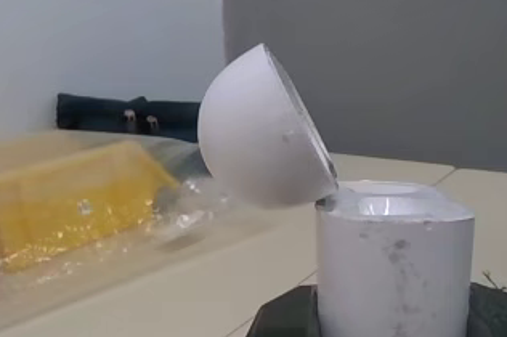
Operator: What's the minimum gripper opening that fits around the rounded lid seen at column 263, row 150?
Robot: That'd be about 0.015 m.
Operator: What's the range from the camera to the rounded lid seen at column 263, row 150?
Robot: 0.079 m or so.
